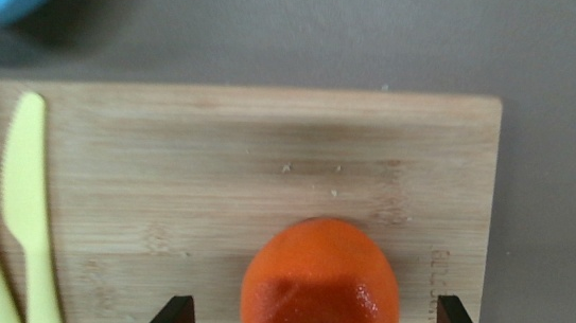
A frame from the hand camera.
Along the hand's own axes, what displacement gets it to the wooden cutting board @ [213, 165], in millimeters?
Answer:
56 millimeters to the left; 50 millimeters up; 52 millimeters forward
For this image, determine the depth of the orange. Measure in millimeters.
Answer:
171 millimeters
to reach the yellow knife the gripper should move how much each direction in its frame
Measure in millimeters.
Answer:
151 millimeters to the left; 28 millimeters up; 47 millimeters forward
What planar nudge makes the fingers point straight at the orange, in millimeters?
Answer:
1 millimeter to the right; 3 millimeters down
